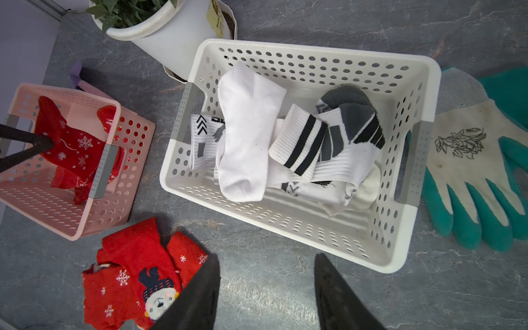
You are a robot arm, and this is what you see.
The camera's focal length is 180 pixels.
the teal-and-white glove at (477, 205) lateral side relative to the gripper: right
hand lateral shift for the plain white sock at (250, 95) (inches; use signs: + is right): -0.9
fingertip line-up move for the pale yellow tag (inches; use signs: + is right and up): -3.1, 5.7
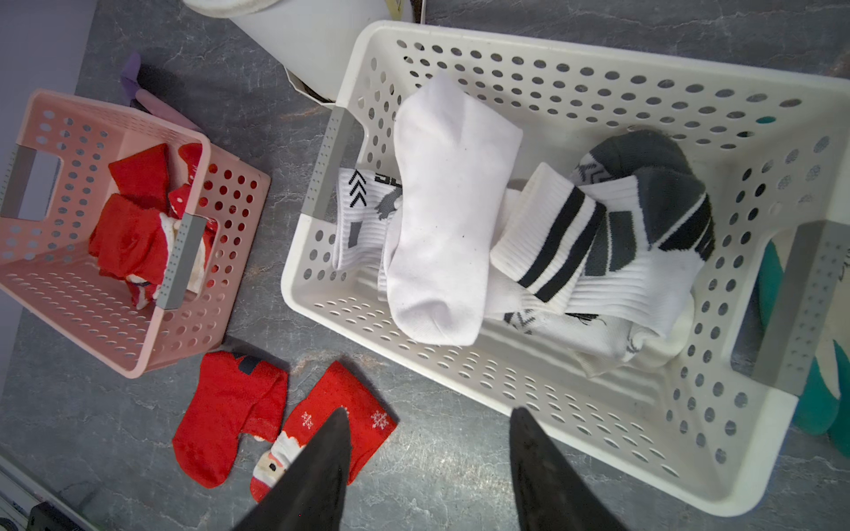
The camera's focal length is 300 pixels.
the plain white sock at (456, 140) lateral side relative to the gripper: right
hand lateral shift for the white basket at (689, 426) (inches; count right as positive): 6.2
